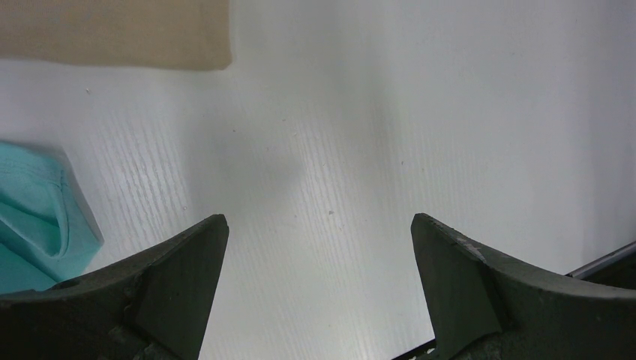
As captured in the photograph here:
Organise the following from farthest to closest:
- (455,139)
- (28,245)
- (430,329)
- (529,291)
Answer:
(430,329) > (455,139) > (28,245) > (529,291)

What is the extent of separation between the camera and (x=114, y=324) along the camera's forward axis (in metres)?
0.068

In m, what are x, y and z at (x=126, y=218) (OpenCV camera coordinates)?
(-0.123, 0.023, 0.201)

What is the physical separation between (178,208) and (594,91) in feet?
1.270

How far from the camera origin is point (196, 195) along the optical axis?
0.212 m

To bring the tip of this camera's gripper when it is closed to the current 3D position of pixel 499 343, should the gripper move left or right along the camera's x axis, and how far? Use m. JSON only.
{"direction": "right", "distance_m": 0.045}

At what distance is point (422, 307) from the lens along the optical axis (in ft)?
0.946

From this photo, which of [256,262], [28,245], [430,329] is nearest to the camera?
[28,245]

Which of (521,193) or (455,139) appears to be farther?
(521,193)

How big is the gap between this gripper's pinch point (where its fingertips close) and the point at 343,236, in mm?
107

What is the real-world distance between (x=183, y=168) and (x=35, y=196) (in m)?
0.079

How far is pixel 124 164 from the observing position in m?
0.196

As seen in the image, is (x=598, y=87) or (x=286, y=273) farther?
(x=598, y=87)

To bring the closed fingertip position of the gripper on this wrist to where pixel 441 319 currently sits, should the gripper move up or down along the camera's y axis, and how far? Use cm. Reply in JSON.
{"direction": "down", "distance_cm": 3.0}

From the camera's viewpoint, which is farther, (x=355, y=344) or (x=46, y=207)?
(x=355, y=344)

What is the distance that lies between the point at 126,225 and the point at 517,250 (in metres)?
0.336

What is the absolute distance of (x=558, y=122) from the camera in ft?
0.999

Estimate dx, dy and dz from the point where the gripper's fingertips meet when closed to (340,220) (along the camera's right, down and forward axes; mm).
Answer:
(15, 12, 99)

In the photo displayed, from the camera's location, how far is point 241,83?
209 mm

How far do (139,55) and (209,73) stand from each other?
3.9 centimetres

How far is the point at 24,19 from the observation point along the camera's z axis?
0.518 feet

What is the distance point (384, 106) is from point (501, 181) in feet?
0.456

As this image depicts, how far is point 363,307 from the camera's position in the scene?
26.8cm

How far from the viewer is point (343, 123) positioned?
0.236 m

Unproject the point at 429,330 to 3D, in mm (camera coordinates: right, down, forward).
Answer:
(98, 137, 296)

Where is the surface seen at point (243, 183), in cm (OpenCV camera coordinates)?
(-5.4, 0.1, 22.0)

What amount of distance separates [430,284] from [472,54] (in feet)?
0.701
